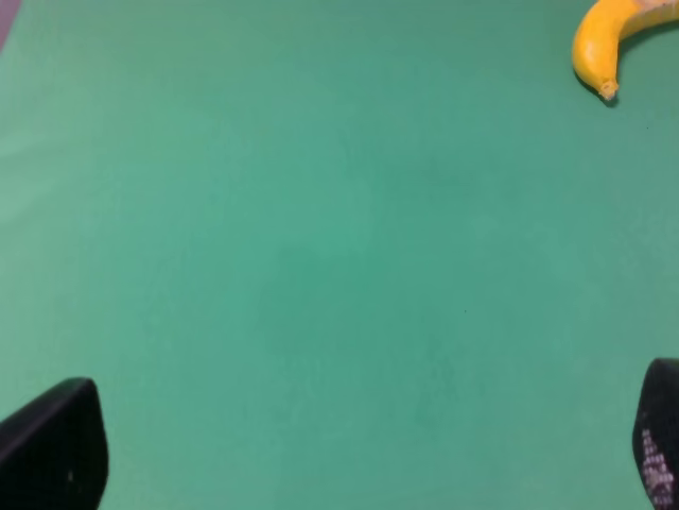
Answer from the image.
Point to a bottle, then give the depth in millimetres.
I don't see the bottle anywhere in the frame.
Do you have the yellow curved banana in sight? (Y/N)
Y
